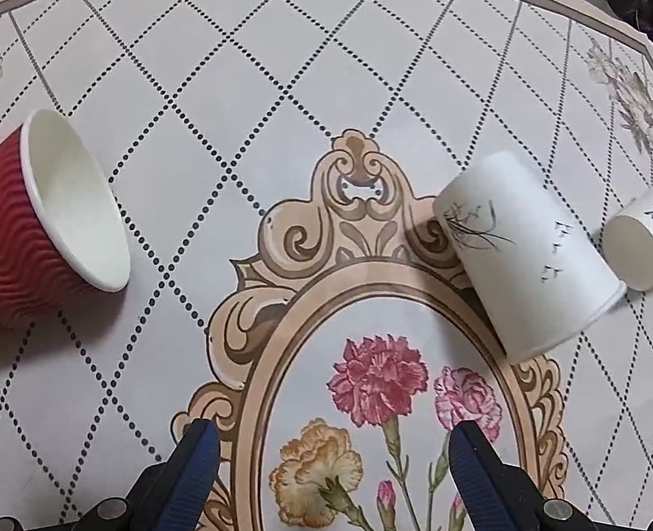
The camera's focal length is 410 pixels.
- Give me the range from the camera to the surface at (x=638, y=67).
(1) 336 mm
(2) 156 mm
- 1
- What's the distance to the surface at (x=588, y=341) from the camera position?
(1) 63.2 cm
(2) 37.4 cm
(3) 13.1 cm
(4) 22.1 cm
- 4
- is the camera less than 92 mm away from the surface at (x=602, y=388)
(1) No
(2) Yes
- 1
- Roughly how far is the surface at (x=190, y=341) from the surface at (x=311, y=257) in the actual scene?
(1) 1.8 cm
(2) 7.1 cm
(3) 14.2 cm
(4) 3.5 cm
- 2
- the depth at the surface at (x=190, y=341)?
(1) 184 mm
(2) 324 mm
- 1
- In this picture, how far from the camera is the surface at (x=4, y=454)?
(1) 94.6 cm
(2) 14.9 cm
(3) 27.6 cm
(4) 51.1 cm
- 2
